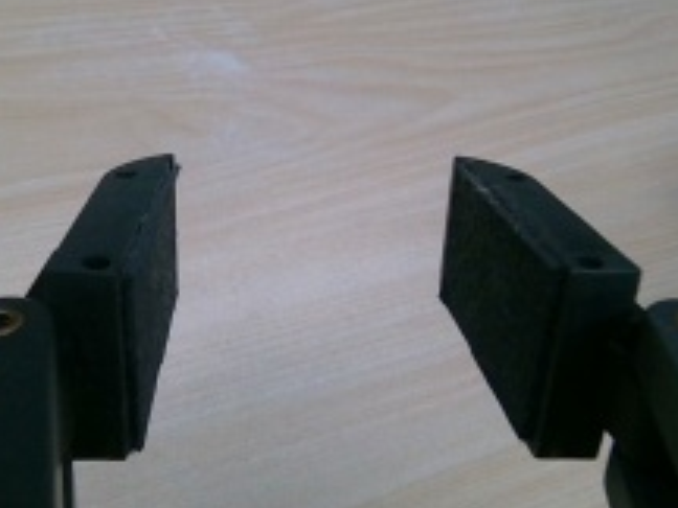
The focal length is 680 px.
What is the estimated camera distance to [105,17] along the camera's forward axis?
0.260 m

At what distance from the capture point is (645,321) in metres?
0.080

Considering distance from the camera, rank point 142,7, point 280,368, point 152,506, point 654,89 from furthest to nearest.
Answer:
point 654,89
point 142,7
point 280,368
point 152,506

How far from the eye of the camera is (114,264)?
0.254ft

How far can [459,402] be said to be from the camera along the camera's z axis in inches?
8.00

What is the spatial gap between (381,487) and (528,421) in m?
0.101

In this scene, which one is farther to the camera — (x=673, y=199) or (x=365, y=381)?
(x=673, y=199)

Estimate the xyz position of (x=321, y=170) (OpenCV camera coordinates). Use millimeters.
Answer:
(-7, -30, 241)

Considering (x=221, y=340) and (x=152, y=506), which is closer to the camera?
(x=152, y=506)

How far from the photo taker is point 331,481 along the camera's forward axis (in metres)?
0.181

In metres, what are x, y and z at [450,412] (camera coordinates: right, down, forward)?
(0.031, 0.045, 0.201)

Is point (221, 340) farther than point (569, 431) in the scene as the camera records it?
Yes

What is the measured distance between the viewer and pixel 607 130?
29.3 cm

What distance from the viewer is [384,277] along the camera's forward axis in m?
0.222

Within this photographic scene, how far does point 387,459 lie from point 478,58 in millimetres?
187

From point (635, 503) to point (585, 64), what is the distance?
0.910 feet

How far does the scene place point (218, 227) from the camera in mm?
217

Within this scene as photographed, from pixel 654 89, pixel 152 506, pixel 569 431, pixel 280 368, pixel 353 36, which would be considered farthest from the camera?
pixel 654 89

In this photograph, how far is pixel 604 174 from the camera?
276mm

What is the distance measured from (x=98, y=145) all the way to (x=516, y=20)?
208 mm

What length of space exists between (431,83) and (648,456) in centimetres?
22.6

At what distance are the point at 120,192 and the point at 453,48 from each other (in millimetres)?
235

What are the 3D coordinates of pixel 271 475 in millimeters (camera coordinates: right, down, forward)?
(-18, 57, 178)
